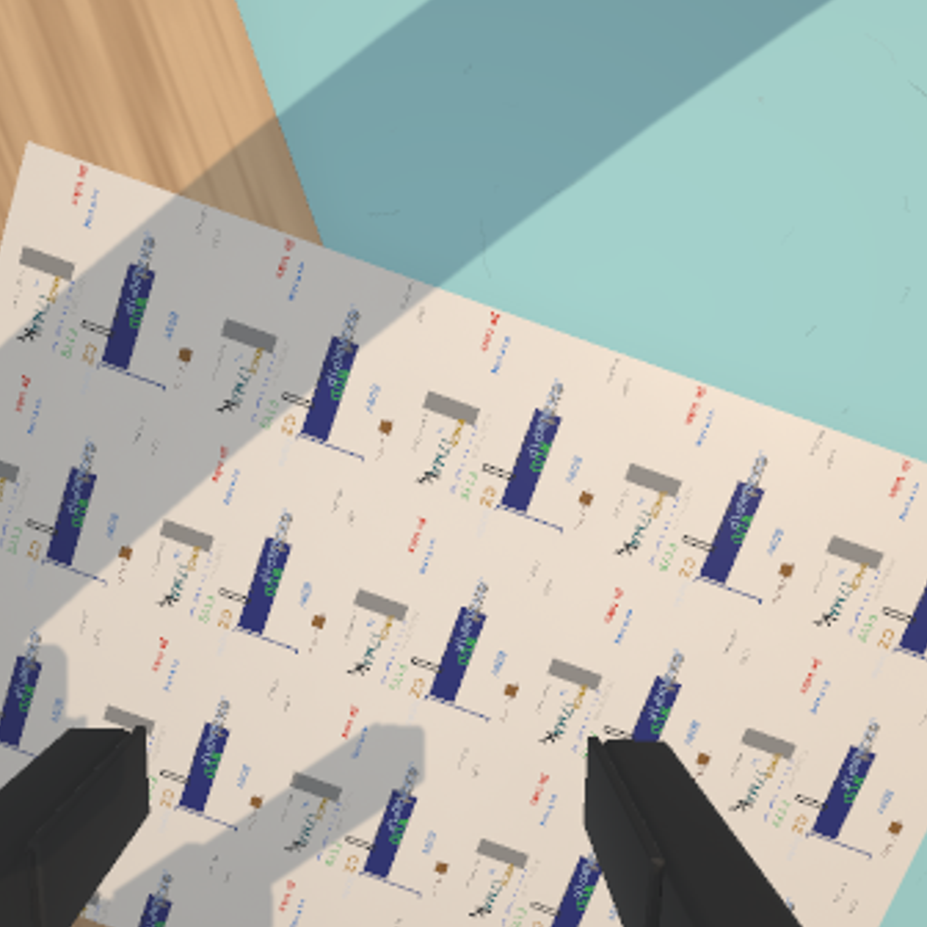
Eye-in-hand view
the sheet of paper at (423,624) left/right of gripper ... Right.
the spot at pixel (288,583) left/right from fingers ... Left by 3 cm.
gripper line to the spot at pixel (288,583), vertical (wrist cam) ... Up by 2 cm.
